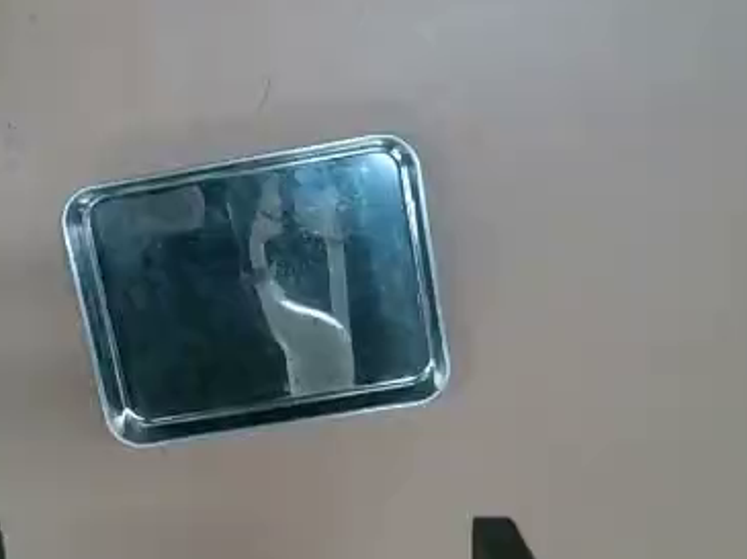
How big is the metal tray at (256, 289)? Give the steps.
True size ≈ 26.6 cm
Edge pixels: (85, 321), (432, 263)
Apparent size = √((432 − 85)² + (321 − 263)²) = 352 px
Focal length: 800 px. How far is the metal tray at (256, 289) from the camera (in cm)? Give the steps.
Depth = focal length × true size ÷ apparent size = 800 × 26.6 ÷ 352 = 60.5 cm
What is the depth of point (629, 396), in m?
0.605
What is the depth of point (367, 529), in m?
0.631
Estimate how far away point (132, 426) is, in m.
0.617
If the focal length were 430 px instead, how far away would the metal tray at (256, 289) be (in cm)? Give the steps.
Depth = focal length × true size ÷ apparent size = 430 × 26.6 ÷ 352 = 32.5 cm
